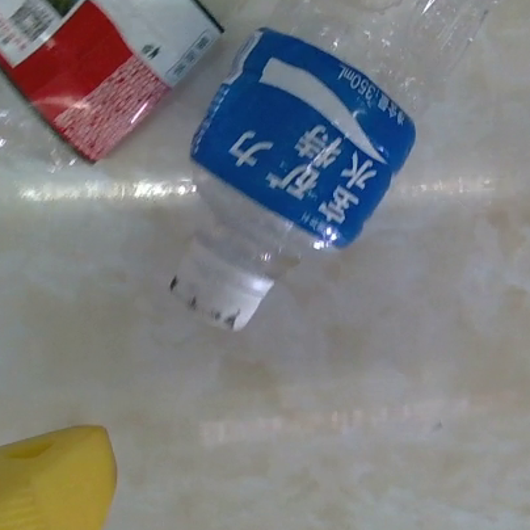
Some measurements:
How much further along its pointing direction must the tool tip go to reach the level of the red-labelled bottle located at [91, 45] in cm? 10.2 cm
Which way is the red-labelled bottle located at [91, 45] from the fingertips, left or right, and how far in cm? 7.6 cm to the left
